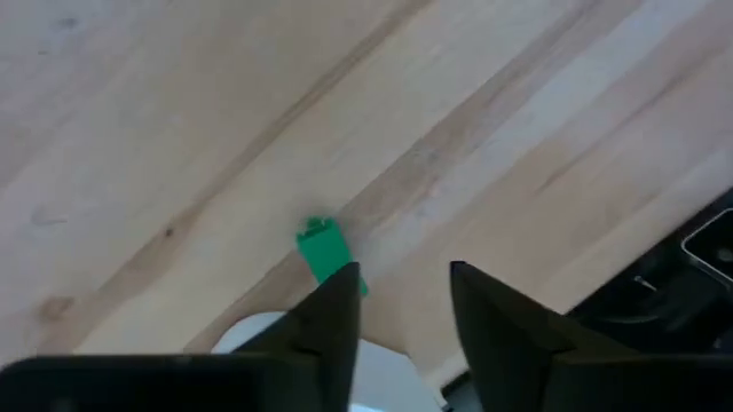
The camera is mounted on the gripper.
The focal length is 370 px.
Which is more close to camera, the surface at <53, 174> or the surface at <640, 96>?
surface at <53, 174>
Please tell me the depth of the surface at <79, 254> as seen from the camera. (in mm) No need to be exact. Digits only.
146
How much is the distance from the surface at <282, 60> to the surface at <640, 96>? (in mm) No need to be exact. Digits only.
181
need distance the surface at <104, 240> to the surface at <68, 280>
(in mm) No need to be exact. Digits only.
25
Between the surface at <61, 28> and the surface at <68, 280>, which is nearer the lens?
surface at <61, 28>
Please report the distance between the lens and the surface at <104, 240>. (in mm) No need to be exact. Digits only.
146
